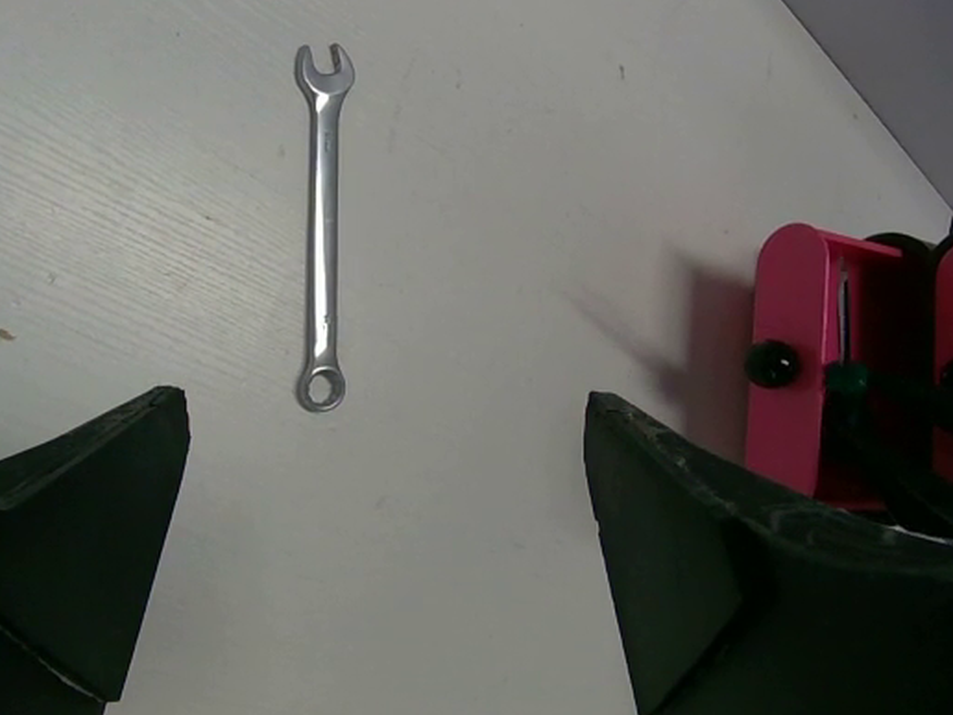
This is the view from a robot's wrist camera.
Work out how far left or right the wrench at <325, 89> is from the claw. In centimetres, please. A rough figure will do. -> Close to 4 cm left.
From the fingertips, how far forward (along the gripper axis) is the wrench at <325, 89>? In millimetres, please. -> The wrench at <325, 89> is 248 mm ahead.
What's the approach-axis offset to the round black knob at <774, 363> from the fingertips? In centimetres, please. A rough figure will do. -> 17 cm.
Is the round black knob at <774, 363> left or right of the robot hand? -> That's right.
